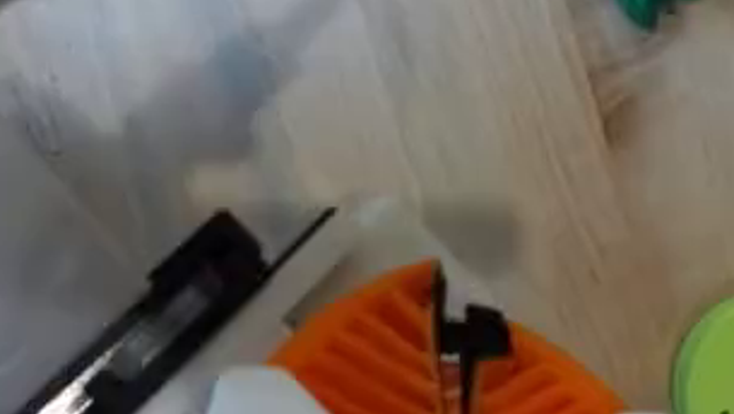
| camera range to the screw at (480, 333) | 178 millimetres. |
| camera range to the spot at (299, 133) | 389 millimetres. |
| the spot at (208, 27) depth (from camera) | 386 millimetres. |
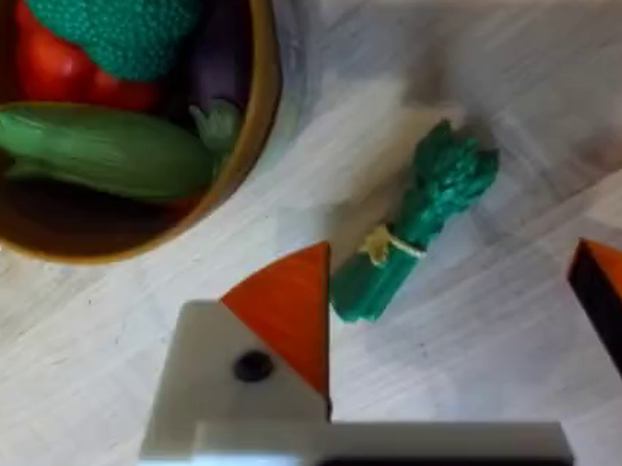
| camera range to the vegetable at (412, 222) | 223 millimetres. |
| camera range to the spot at (321, 169) | 252 millimetres. |
| the spot at (34, 284) depth (from camera) | 307 millimetres. |
